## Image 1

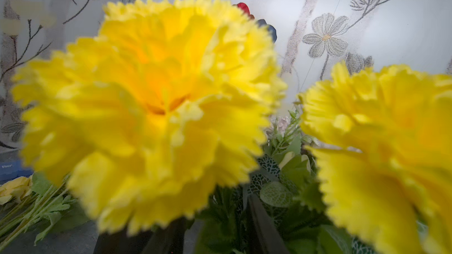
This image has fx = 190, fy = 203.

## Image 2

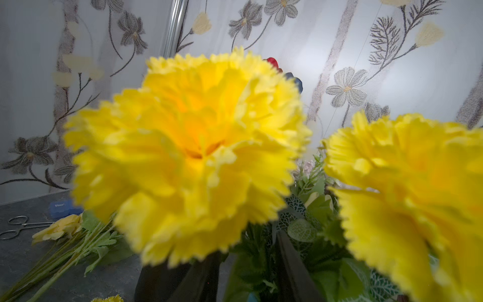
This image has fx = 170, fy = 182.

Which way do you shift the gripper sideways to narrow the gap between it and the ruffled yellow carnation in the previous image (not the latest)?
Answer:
Right.
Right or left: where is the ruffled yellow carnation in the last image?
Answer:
Right.
